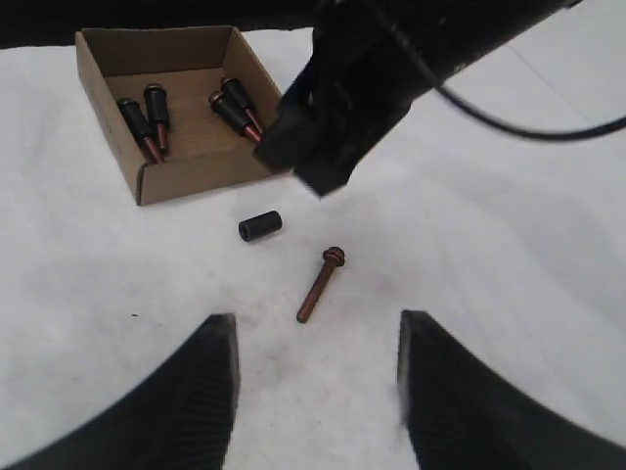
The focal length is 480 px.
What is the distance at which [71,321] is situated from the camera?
1.039 ft

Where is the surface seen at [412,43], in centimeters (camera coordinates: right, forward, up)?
(4.1, 20.1, 7.1)

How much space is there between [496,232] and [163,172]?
1.095ft

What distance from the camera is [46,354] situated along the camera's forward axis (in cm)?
30.1

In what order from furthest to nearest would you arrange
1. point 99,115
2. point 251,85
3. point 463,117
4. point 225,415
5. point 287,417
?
point 463,117
point 251,85
point 99,115
point 287,417
point 225,415

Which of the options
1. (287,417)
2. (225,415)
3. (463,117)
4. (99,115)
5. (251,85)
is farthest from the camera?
(463,117)

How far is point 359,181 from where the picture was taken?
1.570ft

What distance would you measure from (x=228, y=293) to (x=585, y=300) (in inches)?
13.95

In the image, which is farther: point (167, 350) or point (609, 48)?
point (609, 48)

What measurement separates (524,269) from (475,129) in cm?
19.6

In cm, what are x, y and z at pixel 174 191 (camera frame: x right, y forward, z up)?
(-11.2, 38.9, 1.8)

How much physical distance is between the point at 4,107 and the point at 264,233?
232mm

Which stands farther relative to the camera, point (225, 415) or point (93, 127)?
point (93, 127)

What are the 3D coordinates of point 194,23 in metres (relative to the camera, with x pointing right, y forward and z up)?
(-0.132, 0.538, 0.211)

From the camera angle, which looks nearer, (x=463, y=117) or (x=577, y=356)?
(x=577, y=356)

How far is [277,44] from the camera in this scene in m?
0.565

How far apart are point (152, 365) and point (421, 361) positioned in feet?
0.850

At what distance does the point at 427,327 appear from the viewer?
0.344ft

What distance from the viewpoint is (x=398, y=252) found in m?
0.442

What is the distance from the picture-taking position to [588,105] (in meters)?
0.692

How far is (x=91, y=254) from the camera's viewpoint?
347mm

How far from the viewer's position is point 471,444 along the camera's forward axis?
0.249 feet

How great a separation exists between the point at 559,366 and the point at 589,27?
49.7cm
